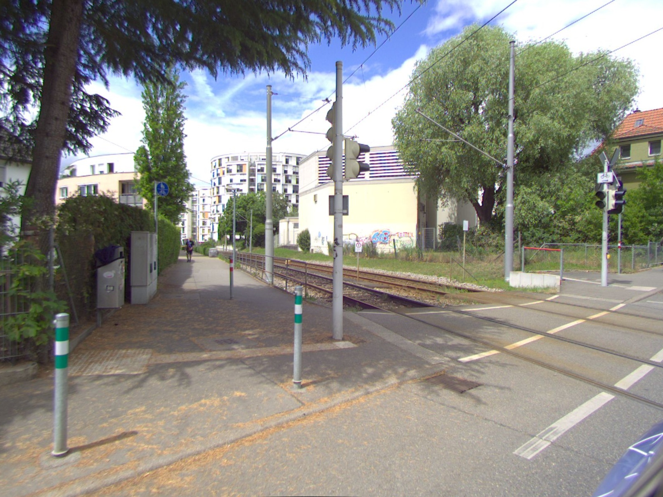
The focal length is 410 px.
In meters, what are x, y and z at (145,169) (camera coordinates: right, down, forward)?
(-18.11, -7.43, 39.06)

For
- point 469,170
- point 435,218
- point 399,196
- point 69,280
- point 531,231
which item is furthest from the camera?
point 435,218

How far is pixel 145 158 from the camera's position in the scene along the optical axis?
3835cm

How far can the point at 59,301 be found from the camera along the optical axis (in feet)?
15.5

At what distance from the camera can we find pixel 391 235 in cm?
3925

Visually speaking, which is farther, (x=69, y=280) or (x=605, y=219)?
(x=605, y=219)

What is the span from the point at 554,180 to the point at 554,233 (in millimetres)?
3844

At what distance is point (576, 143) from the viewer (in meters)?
28.0

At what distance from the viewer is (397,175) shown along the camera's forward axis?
38922 mm

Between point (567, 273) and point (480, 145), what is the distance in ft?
56.2

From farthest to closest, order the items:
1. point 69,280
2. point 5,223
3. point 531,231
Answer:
1. point 531,231
2. point 69,280
3. point 5,223

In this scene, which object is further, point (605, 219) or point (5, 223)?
point (605, 219)

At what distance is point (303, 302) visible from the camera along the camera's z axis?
9186 mm

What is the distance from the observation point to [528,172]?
29882 millimetres

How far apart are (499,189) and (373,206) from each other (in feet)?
36.2

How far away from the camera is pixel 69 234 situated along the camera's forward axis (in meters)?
4.95

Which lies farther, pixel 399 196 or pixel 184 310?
pixel 399 196

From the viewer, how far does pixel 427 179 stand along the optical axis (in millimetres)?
33580

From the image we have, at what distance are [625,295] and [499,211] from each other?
25.3m

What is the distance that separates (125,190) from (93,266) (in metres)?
44.2

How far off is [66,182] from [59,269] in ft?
170

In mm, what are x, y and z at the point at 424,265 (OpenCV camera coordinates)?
(5386, 964, 24118)

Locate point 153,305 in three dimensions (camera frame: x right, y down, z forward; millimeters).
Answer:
(-3360, 1035, 7597)
